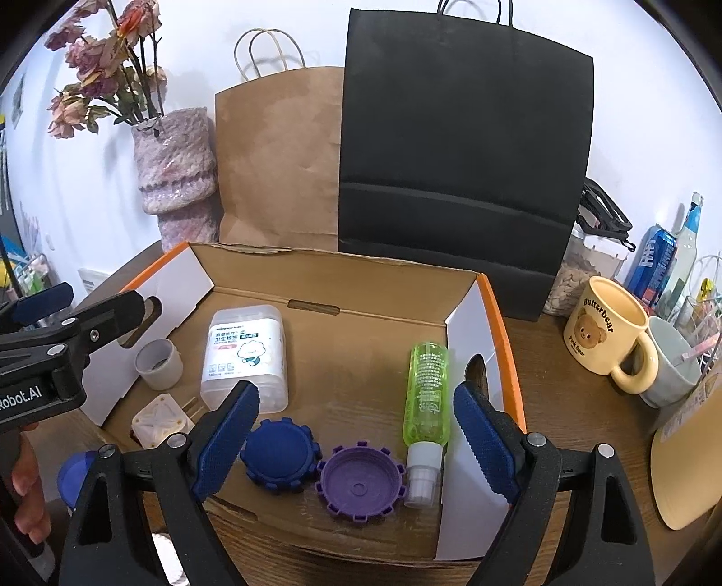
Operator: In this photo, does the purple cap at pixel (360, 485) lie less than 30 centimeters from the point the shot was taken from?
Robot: yes
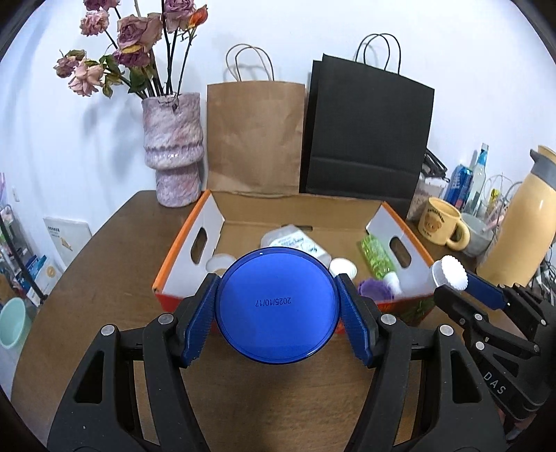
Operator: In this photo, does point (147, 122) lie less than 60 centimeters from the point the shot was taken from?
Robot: yes
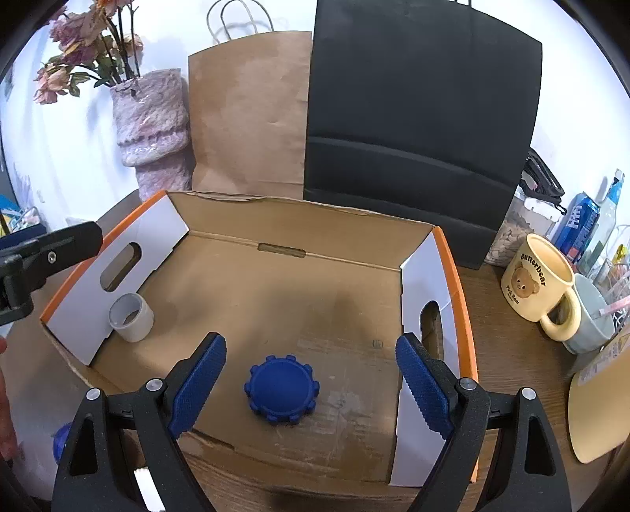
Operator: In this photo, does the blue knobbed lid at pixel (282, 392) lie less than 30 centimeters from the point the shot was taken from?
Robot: yes
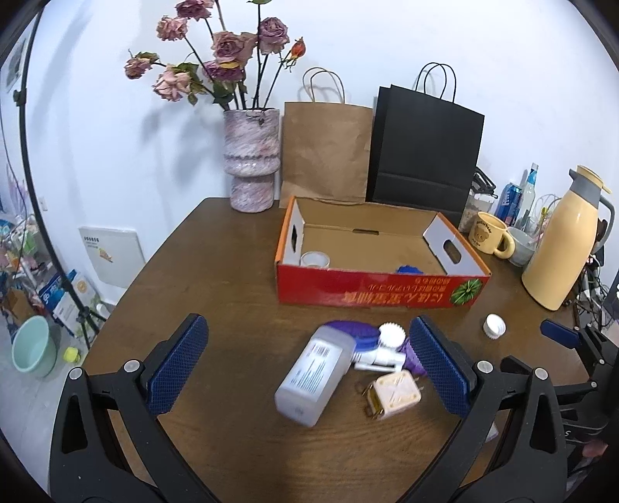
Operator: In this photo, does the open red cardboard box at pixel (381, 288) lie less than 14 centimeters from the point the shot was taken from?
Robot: no
